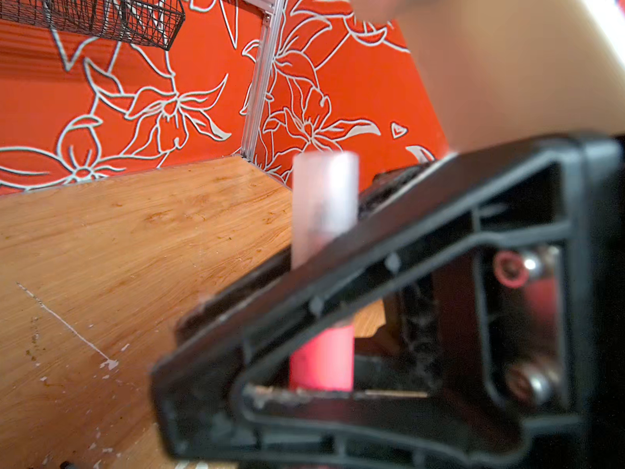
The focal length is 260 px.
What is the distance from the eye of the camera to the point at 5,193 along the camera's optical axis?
0.45 metres

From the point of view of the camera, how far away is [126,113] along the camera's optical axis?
547 mm

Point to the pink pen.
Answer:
[322,357]

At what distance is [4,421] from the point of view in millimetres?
250

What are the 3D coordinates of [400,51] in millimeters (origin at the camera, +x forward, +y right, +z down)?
(585, 200, -389)

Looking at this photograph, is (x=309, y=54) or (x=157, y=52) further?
(x=309, y=54)

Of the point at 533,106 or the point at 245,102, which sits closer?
the point at 533,106

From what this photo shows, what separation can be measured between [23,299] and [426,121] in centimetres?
75.6

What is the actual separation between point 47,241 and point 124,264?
114mm

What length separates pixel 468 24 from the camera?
0.06 metres

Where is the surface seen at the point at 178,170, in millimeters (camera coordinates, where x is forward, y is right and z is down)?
(657, -338, -152)

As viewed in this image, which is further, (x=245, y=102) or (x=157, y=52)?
(x=245, y=102)

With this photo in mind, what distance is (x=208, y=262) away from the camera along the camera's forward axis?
46.9 cm

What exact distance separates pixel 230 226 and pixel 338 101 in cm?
42.2

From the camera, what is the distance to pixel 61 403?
27.1 cm

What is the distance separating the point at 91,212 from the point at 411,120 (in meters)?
0.68

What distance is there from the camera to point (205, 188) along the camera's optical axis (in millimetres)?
634

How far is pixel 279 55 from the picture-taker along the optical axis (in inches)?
29.10
